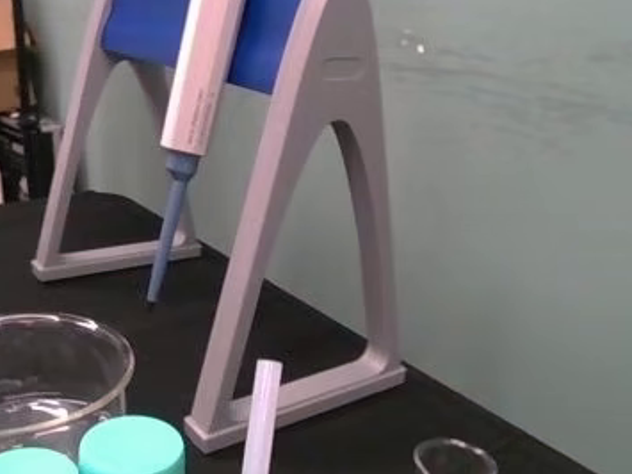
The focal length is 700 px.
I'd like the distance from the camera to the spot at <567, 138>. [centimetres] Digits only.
69.5
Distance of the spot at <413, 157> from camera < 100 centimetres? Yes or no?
Yes.
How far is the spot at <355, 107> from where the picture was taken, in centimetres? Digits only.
39.8
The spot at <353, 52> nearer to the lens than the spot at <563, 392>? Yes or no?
Yes.
